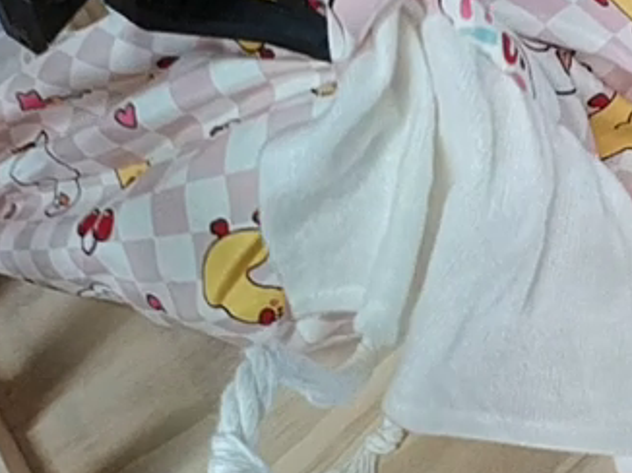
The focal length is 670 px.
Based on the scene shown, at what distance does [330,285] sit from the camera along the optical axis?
0.159m

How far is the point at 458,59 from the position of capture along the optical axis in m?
0.142

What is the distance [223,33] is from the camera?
18.7 centimetres

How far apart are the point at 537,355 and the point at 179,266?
11.6 centimetres

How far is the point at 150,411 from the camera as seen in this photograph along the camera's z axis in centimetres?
29.4

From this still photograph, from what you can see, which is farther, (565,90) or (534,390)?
(565,90)

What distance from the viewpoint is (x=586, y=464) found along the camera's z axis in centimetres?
25.5

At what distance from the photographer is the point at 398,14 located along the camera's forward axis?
0.140 meters

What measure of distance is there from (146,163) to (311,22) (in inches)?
3.52

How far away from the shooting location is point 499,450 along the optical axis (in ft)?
0.864

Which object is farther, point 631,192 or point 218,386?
point 218,386

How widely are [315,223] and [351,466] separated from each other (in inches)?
5.98

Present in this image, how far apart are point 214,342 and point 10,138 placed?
13.1cm

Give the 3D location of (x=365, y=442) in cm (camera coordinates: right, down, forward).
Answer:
(2.2, 8.7, 27.4)

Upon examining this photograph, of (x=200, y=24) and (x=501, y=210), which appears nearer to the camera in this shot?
(x=501, y=210)

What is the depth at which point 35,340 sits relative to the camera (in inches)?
12.56

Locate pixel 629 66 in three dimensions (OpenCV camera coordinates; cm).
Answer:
(9.8, -5.1, 18.8)

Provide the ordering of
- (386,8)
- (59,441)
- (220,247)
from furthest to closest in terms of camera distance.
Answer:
(59,441), (220,247), (386,8)

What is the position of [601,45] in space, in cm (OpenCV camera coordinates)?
(8.9, -5.7, 18.7)

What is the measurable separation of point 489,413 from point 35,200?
0.651ft

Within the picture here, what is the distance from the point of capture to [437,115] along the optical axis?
0.472ft

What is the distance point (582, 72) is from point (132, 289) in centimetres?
16.5

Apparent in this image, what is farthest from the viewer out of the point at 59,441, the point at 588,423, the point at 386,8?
the point at 59,441
